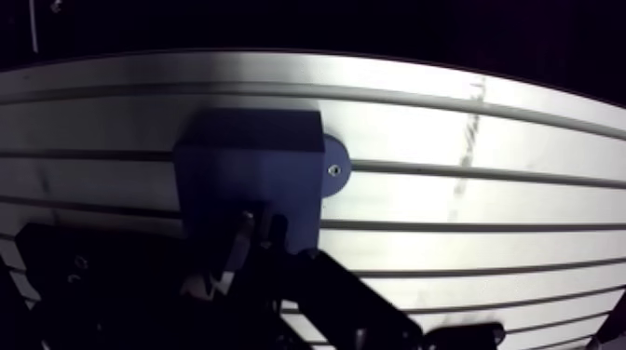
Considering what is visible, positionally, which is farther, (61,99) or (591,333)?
(591,333)

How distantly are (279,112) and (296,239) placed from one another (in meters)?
0.082

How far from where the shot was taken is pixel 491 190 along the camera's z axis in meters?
0.255

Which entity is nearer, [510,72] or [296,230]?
[296,230]

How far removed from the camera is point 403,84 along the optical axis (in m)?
0.218

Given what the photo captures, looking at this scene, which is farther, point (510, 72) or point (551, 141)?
point (551, 141)

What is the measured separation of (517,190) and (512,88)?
86 millimetres

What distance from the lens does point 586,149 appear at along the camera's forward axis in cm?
23.7

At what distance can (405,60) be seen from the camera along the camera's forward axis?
213 mm

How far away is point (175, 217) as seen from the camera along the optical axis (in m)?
0.268

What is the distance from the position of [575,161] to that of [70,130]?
0.413 m

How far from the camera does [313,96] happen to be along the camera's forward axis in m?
0.225

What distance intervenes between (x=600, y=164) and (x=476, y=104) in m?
0.152

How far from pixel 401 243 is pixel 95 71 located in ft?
0.874

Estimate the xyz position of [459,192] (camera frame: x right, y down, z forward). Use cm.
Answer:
(11.5, 0.6, 25.6)

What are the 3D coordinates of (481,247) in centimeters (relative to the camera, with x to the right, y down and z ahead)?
(14.9, 5.4, 28.1)

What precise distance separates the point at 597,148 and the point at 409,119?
0.610 ft

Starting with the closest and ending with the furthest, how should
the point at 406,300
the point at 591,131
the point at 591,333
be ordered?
the point at 591,131, the point at 406,300, the point at 591,333

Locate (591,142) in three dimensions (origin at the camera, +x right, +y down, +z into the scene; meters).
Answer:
(0.242, -0.036, 0.234)

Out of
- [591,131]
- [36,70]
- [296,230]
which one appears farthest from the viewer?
[591,131]

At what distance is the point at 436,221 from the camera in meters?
0.268

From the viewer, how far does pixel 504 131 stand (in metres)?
0.232

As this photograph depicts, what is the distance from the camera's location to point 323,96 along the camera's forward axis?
0.226m
